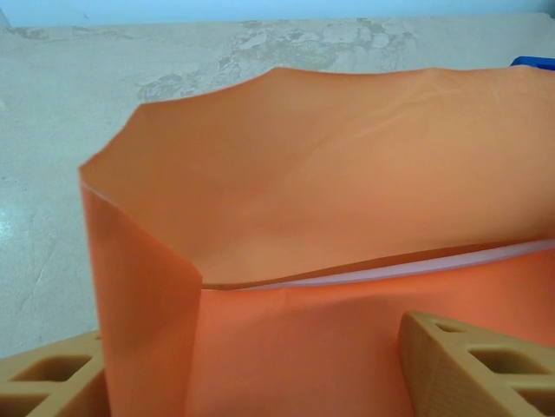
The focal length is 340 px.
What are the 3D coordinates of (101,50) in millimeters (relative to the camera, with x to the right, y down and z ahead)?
(-208, -187, 404)

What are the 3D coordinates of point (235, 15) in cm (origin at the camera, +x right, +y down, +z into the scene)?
(-5.9, -28.9, 50.9)

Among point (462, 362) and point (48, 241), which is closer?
point (462, 362)

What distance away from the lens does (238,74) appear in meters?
0.400

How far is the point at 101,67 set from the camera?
15.21 inches

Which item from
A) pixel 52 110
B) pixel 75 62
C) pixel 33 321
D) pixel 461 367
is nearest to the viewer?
pixel 461 367

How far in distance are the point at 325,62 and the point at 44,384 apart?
1.440ft

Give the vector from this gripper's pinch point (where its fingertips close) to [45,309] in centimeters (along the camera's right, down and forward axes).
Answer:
(-16.0, 3.7, 13.9)

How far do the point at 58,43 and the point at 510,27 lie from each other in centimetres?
65.2

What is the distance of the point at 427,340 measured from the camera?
76 mm

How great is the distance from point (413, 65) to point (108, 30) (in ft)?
1.306

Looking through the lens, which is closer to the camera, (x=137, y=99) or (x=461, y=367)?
(x=461, y=367)

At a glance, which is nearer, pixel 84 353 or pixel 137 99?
pixel 84 353

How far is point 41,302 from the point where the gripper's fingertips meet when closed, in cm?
21.8

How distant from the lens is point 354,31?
479 mm

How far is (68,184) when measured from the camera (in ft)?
0.957

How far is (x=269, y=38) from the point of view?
449 mm

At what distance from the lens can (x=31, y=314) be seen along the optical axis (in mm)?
229

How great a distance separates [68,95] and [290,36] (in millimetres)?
284

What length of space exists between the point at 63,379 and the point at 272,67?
401 millimetres

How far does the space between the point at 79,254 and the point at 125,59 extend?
0.255 metres

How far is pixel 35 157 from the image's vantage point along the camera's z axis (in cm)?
30.5

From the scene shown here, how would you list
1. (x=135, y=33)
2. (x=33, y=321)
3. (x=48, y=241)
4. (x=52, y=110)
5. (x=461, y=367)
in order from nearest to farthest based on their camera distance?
(x=461, y=367)
(x=33, y=321)
(x=48, y=241)
(x=52, y=110)
(x=135, y=33)

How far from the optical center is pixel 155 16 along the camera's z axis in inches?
19.28

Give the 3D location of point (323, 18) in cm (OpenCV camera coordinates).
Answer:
(7.4, -27.6, 49.5)

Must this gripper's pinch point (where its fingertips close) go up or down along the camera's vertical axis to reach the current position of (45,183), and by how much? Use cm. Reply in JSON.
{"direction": "up", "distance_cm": 5.4}

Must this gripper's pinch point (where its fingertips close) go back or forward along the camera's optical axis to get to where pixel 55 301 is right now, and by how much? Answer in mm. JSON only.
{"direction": "forward", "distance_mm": 142}
